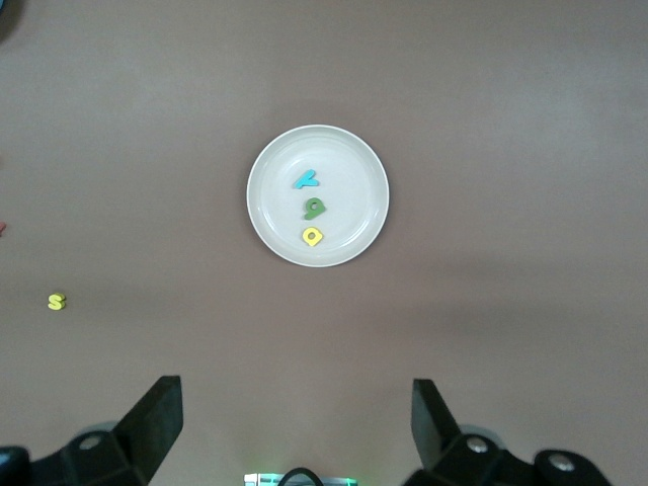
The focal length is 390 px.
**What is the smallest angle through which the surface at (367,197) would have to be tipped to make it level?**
about 22°

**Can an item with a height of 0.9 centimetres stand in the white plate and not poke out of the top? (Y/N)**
Y

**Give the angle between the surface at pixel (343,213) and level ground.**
about 1°

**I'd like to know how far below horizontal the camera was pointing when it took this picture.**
about 78°

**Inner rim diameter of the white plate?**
about 18.6 centimetres

